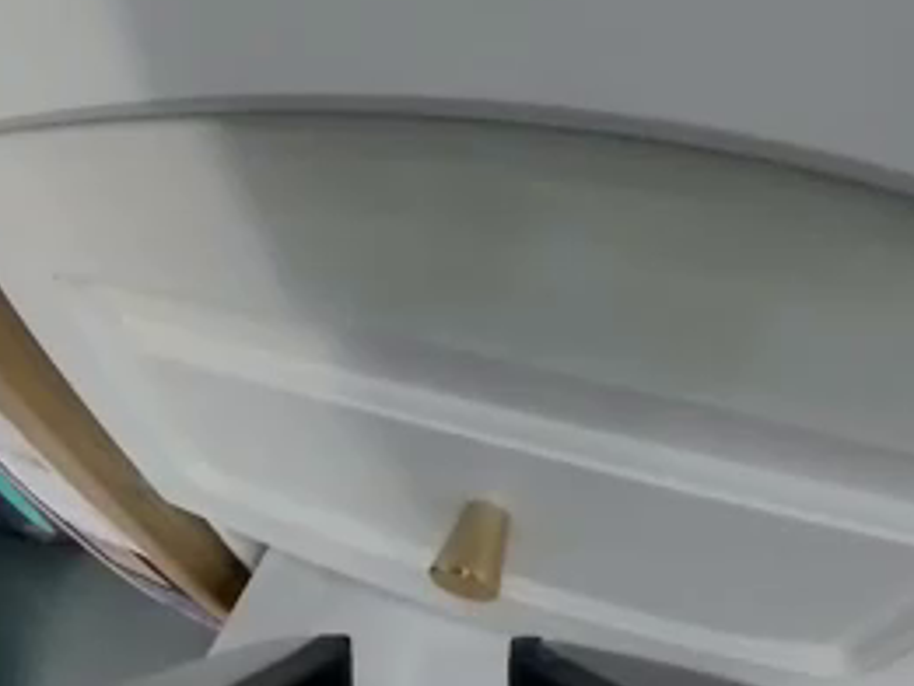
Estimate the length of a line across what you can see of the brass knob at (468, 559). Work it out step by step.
Physical size: about 2.7 cm
Opposite edges: (462, 600), (478, 500)
Size in pixels = sqrt((478 - 462)^2 + (600 - 500)^2) = 101 px
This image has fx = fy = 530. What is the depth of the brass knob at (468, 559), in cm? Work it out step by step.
Depth = focal length * physical size / size in pixels = 530 * 2.7 / 101 = 14.2 cm
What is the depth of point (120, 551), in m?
0.364
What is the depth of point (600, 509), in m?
0.130
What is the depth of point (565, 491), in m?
0.130
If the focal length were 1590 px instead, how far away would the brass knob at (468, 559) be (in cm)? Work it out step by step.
Depth = focal length * physical size / size in pixels = 1590 * 2.7 / 101 = 42.5 cm
